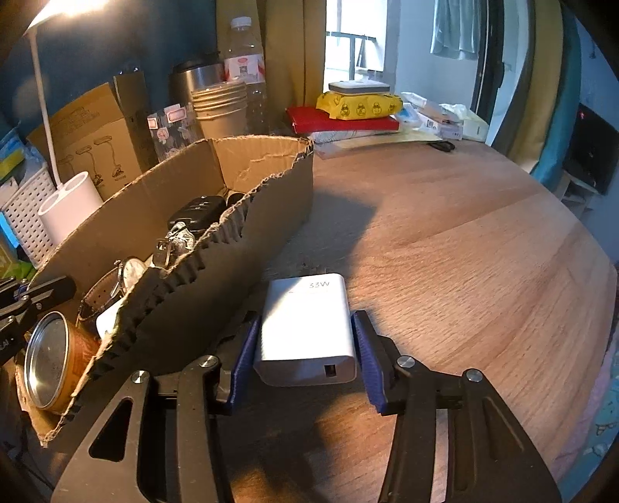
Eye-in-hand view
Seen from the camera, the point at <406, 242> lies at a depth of 195 mm.
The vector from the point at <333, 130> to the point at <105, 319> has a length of 367 mm.
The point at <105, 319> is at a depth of 90 mm.
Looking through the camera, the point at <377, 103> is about 317 mm away.
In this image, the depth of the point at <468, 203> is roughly 235 mm.
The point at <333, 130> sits 338 mm from the camera.
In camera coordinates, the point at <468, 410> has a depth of 49 mm.
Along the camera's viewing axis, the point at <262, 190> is 129 mm out.
